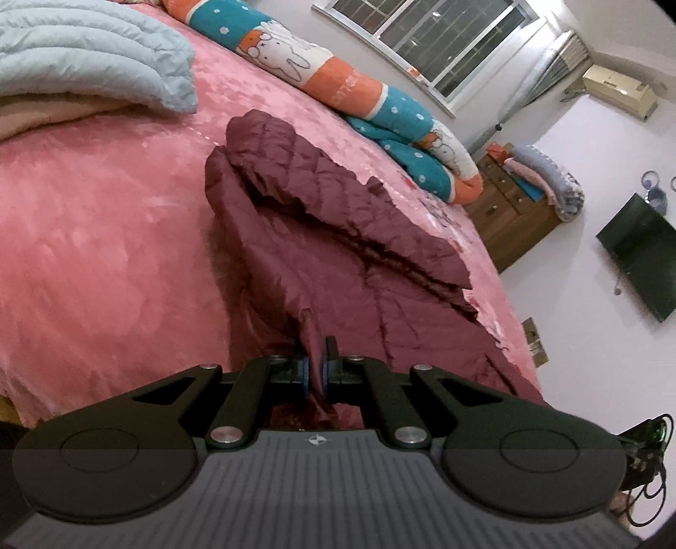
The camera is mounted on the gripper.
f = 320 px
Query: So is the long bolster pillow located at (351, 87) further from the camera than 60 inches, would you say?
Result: No
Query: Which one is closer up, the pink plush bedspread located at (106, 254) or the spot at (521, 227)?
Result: The pink plush bedspread located at (106, 254)
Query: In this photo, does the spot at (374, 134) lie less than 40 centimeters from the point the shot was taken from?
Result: No
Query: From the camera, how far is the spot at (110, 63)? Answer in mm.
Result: Approx. 212 millimeters
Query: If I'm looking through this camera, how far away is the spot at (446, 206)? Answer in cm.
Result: Approx. 104.2 centimeters
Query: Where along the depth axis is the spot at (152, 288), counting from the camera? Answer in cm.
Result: Approx. 20.8 centimeters
